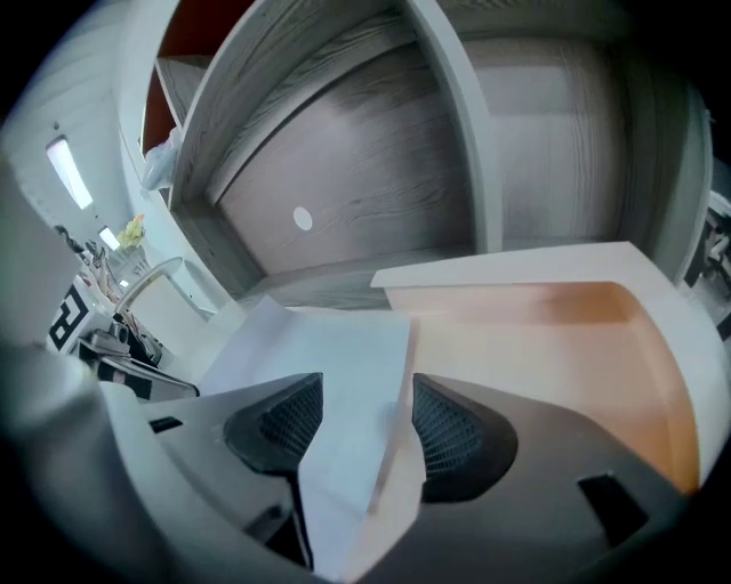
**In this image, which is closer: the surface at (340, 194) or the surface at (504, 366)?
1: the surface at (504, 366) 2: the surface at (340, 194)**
1

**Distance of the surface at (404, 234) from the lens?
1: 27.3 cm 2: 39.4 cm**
1

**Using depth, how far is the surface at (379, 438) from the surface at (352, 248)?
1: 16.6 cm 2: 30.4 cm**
2

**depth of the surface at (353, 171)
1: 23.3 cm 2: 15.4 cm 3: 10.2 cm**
1

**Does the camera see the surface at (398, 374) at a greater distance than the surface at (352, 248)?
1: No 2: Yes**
1

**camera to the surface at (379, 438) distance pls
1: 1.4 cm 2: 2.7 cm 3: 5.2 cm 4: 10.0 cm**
4

